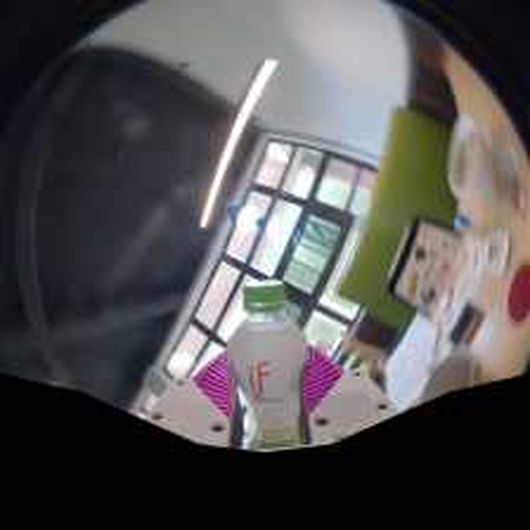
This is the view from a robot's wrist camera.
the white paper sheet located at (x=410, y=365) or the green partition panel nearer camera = white paper sheet
